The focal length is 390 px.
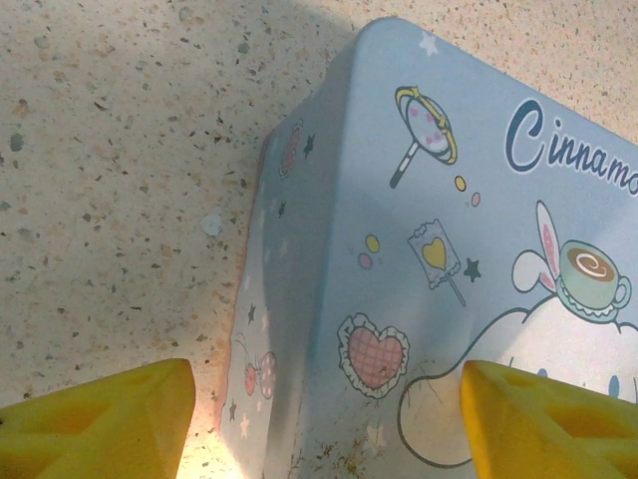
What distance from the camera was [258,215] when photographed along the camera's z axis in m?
0.137

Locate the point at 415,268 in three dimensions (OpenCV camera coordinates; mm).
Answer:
(22, 7, 89)

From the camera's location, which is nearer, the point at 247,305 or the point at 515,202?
the point at 515,202

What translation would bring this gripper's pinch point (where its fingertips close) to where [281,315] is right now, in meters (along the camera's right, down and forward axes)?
(-0.011, -0.015, 0.004)

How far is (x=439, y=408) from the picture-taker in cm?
8.9

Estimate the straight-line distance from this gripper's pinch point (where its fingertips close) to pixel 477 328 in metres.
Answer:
0.040

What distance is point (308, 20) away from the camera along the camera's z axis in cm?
16.6

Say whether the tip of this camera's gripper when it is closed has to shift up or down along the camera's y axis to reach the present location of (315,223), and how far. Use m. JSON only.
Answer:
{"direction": "up", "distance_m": 0.038}

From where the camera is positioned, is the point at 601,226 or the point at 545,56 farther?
the point at 545,56

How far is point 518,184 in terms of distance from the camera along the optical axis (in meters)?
0.105

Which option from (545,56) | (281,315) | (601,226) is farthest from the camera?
(545,56)

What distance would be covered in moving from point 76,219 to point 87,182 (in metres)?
0.012

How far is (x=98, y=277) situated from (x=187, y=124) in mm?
61

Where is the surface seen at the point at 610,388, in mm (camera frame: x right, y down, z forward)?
(90, 46, 118)

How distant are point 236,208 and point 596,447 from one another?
12.2cm

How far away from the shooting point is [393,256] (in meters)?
0.086

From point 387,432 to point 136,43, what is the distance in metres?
0.145

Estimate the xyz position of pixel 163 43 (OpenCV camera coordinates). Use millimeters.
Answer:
(-56, -71, 139)

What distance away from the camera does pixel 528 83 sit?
0.755ft

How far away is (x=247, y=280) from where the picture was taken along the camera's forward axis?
133mm

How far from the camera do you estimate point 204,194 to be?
5.57 inches

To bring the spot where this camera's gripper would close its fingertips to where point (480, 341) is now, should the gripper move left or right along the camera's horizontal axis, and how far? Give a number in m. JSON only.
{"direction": "right", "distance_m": 0.039}

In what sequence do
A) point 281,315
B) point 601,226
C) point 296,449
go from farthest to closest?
1. point 601,226
2. point 281,315
3. point 296,449

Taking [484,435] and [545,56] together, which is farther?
[545,56]

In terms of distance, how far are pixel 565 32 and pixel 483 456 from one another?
0.914ft

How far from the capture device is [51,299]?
11.9 cm

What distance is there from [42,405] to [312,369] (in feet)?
0.161
